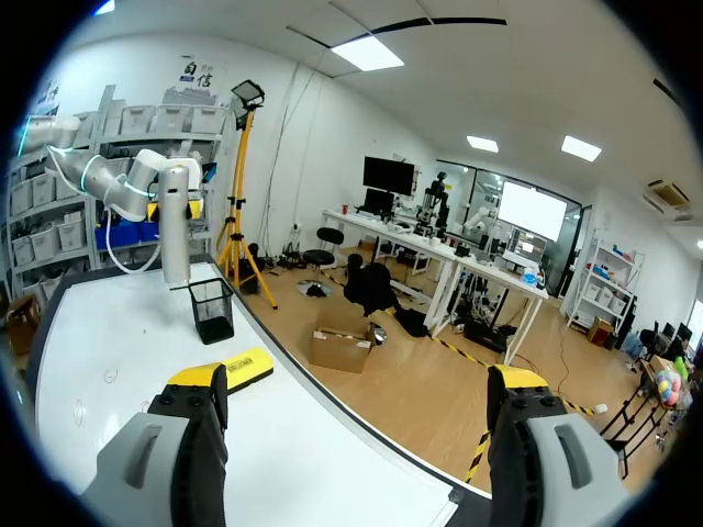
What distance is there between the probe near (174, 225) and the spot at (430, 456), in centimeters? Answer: about 132.3 centimeters
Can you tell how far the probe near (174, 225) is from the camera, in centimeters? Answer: about 25.3 centimeters
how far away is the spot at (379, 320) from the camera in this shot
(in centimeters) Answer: about 204.3 centimeters
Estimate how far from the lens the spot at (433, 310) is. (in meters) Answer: about 1.887 meters
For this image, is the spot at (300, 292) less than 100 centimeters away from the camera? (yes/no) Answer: no
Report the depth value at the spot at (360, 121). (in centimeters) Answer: about 312.7 centimeters
